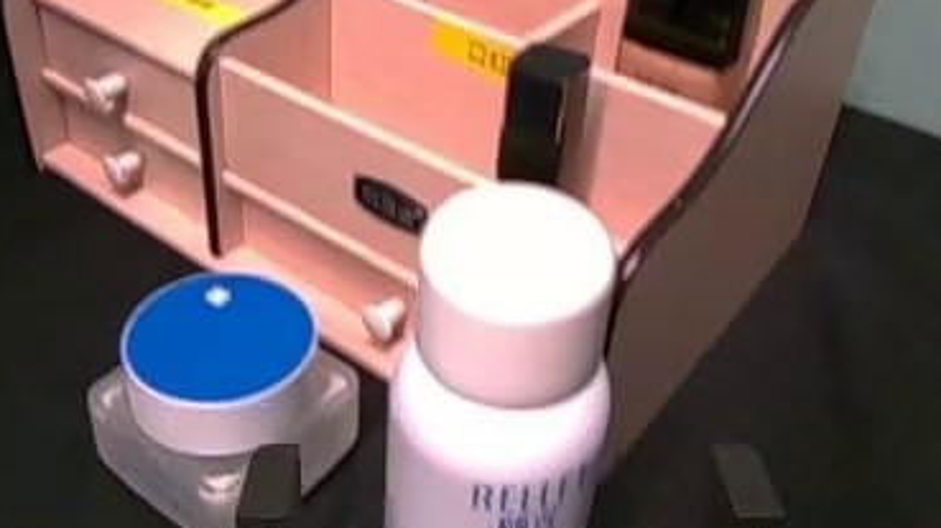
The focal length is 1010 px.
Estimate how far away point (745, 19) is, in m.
0.311
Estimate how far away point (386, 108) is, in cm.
37.7
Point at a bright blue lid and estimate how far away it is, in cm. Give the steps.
Location: (218, 337)
Edge pixels: (123, 339), (314, 339)
Apparent size = 314 − 123 = 191 px
True size ≈ 5.2 cm
Depth = focal length × true size ÷ apparent size = 1010 × 5.2 ÷ 191 = 27.5 cm
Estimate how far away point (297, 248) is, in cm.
35.8
